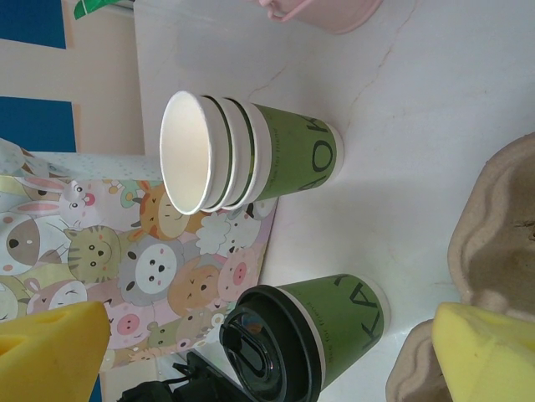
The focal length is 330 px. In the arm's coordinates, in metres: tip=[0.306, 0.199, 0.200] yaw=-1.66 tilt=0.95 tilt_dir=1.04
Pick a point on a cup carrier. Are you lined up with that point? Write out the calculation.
Cup carrier: pixel (501, 227)
Where the gripper would land if it went straight down: (462, 247)
Error right in the image ≈ 0.016 m
Error up in the image ≈ 0.012 m
Image right, in the arm's axes = (cos(yaw), sin(yaw)) = (cos(-1.66), sin(-1.66)) = (-0.089, -0.996)
Image up, in the arm's axes = (-sin(yaw), cos(yaw)) = (0.996, -0.089)
Move = error right · image right + error up · image up = 0.016 · (-0.089, -0.996) + 0.012 · (0.996, -0.089) = (0.011, -0.017) m
Target = tip + move = (0.306, 0.199) + (0.011, -0.017) = (0.317, 0.182) m
Distance to move = √(0.011² + (-0.017)²) = 0.02025 m
Lined up (within 0.02 m)? 0.02025 ≥ 0.02, so no
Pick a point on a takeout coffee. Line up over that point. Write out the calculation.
Takeout coffee: pixel (310, 335)
Where the gripper would land if it went straight down: (462, 247)
Error right in the image ≈ -0.066 m
Error up in the image ≈ -0.062 m
Image right, in the arm's axes = (cos(yaw), sin(yaw)) = (cos(-1.66), sin(-1.66)) = (-0.089, -0.996)
Image up, in the arm's axes = (-sin(yaw), cos(yaw)) = (0.996, -0.089)
Move = error right · image right + error up · image up = -0.066 · (-0.089, -0.996) + (-0.062) · (0.996, -0.089) = (-0.056, 0.071) m
Target = tip + move = (0.306, 0.199) + (-0.056, 0.071) = (0.250, 0.270) m
Distance to move = √((-0.056)² + 0.071²) = 0.090 m
Lined up before the move (within 0.02 m)? 0.090 ≥ 0.02, so no
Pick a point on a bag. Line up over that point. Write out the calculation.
Bag: pixel (166, 260)
Where the gripper would land if it went straight down: (462, 247)
Error right in the image ≈ -0.227 m
Error up in the image ≈ -0.048 m
Image right, in the arm's axes = (cos(yaw), sin(yaw)) = (cos(-1.66), sin(-1.66)) = (-0.089, -0.996)
Image up, in the arm's axes = (-sin(yaw), cos(yaw)) = (0.996, -0.089)
Move = error right · image right + error up · image up = -0.227 · (-0.089, -0.996) + (-0.048) · (0.996, -0.089) = (-0.028, 0.230) m
Target = tip + move = (0.306, 0.199) + (-0.028, 0.230) = (0.278, 0.429) m
Distance to move = √((-0.028)² + 0.230²) = 0.232 m
Lined up before the move (within 0.02 m)? 0.232 ≥ 0.02, so no
